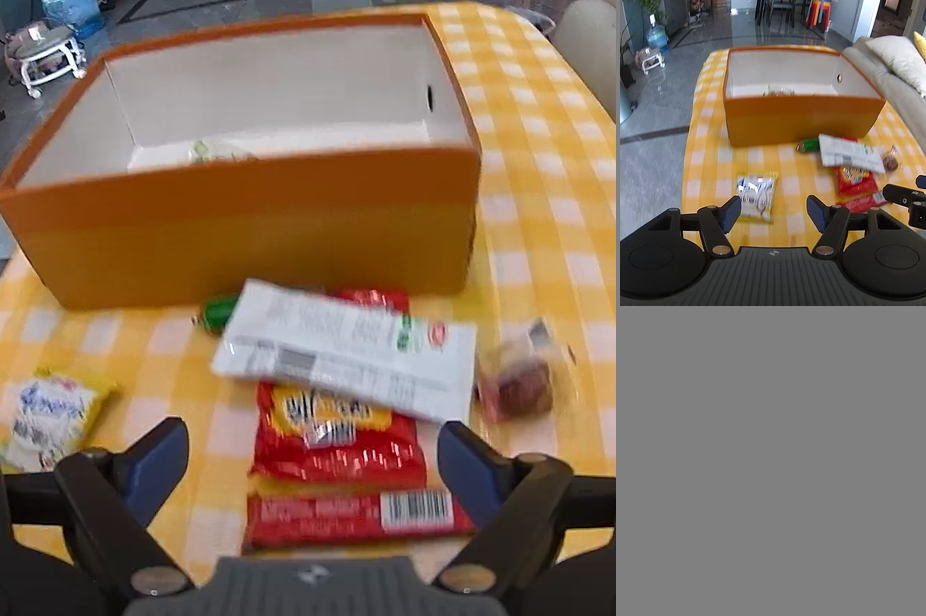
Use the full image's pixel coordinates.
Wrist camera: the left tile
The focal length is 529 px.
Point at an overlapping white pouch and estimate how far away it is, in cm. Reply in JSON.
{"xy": [350, 359], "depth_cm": 26.8}
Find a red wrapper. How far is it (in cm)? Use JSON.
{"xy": [336, 442], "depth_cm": 25.7}
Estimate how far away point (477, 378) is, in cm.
26.9
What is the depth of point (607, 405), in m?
0.27
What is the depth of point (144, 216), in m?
0.29
